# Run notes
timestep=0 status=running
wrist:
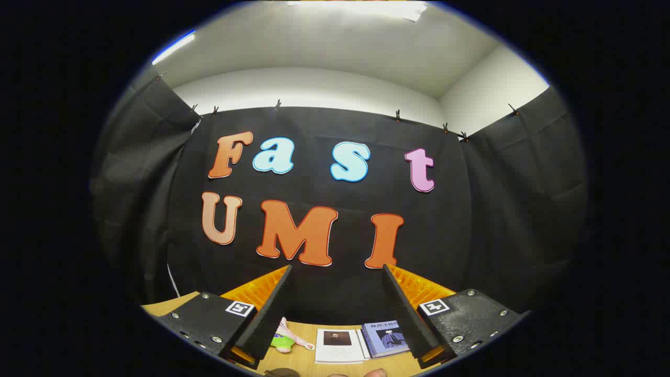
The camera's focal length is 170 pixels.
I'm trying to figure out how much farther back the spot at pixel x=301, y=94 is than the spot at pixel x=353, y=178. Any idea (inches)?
29.1
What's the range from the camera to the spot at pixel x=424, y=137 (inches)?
40.3
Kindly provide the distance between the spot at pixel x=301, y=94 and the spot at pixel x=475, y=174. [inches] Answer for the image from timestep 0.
76.4
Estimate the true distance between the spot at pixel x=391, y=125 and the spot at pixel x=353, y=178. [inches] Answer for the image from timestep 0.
20.8
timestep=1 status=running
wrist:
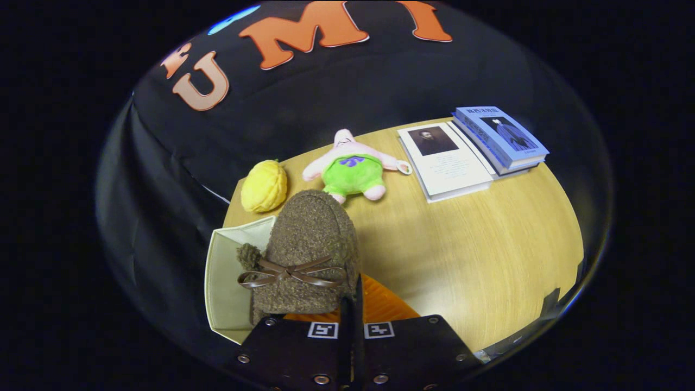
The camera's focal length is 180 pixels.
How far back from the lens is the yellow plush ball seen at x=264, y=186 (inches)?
17.4
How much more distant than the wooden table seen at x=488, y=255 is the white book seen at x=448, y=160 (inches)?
4.6
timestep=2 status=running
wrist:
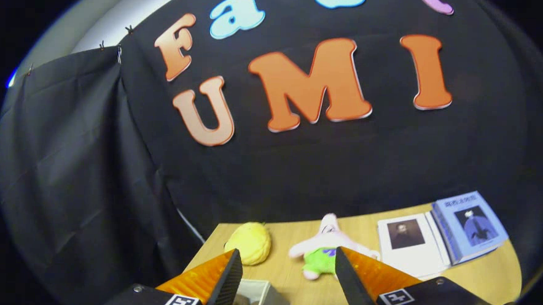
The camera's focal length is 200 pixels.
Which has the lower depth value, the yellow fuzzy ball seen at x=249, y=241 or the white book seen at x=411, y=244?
white book
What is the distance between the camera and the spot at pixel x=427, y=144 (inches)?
21.7
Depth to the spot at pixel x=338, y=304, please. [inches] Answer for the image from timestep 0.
26.5
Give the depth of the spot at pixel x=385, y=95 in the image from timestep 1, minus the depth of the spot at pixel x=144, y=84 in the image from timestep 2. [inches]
-15.9
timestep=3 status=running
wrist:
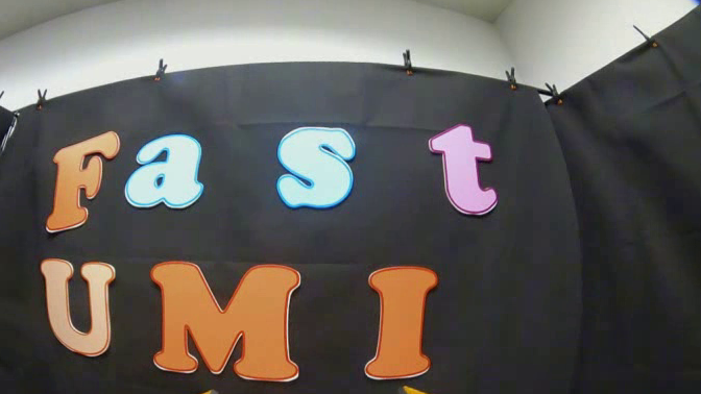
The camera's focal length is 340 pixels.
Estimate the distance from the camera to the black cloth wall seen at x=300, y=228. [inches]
32.9
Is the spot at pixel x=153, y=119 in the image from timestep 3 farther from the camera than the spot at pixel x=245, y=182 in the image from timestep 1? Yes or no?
Yes.
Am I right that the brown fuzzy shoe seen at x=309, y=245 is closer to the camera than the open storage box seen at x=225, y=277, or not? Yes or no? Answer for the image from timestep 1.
Yes.
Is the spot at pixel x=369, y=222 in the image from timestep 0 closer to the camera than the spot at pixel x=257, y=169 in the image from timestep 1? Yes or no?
No.
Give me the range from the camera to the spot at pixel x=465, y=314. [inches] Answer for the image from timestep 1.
8.6
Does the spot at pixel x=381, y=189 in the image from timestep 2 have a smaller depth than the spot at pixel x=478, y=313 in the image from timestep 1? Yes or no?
No.
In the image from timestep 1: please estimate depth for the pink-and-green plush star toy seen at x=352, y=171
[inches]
14.2
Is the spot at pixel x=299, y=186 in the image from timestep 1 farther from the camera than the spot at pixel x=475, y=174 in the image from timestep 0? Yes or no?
No.
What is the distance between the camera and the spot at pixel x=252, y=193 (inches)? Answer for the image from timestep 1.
17.2
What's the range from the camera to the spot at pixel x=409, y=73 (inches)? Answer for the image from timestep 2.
19.8
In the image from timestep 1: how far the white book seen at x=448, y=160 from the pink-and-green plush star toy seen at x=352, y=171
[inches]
9.3
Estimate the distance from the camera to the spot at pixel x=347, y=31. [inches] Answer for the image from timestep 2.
20.7
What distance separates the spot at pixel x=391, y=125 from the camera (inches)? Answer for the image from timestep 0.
40.3
